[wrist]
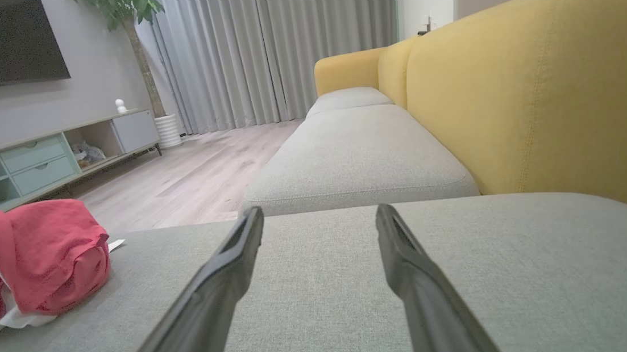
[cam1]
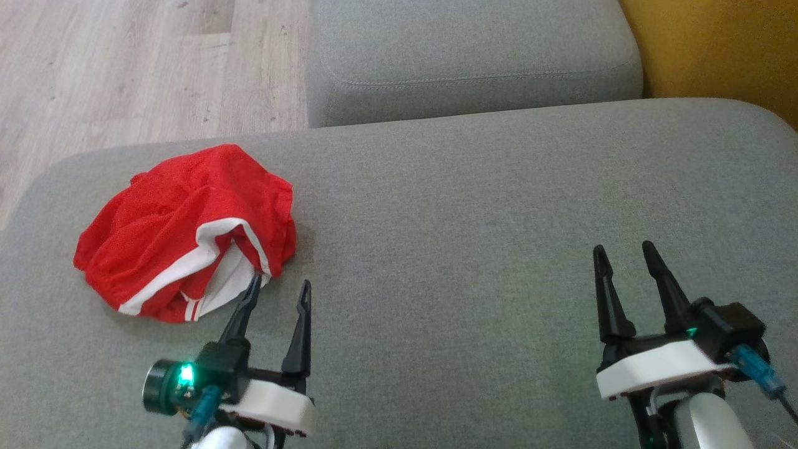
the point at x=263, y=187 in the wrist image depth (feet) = 2.3
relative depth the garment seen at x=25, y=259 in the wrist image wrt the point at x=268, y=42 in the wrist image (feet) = -10.4
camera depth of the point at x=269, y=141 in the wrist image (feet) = 9.0
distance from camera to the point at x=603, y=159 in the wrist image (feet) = 1.6
